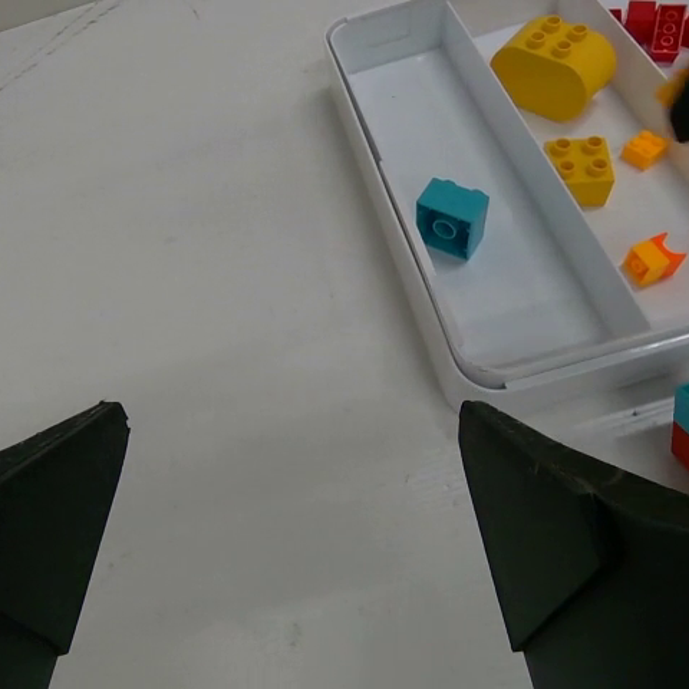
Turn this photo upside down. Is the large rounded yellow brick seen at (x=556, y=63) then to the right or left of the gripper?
left
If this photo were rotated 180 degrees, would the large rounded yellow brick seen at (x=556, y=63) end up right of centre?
no
